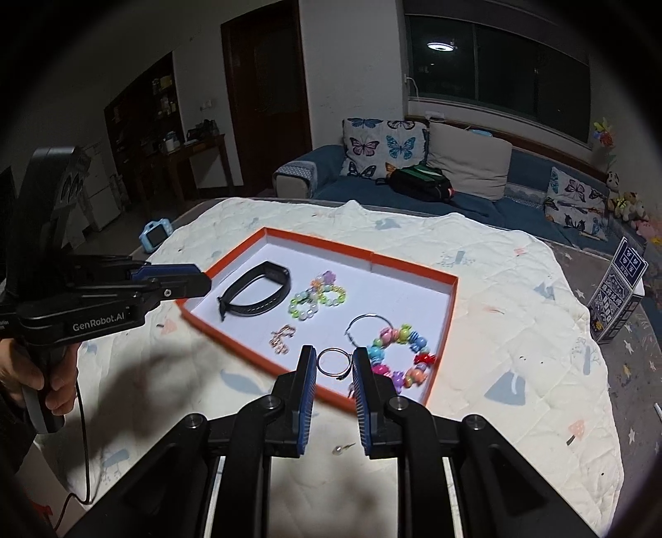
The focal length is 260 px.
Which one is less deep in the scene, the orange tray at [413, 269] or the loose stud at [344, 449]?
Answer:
the loose stud
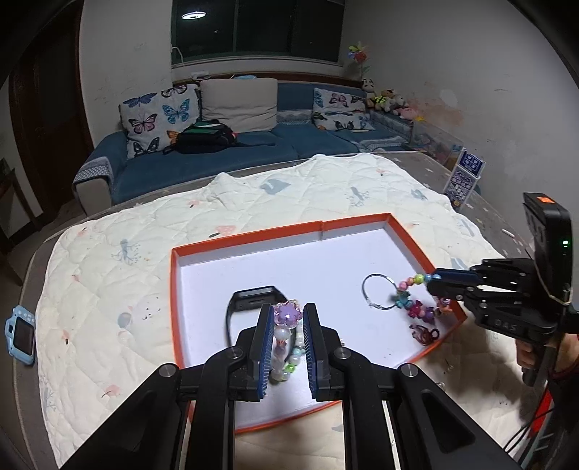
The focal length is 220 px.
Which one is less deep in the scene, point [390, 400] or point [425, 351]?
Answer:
point [390, 400]
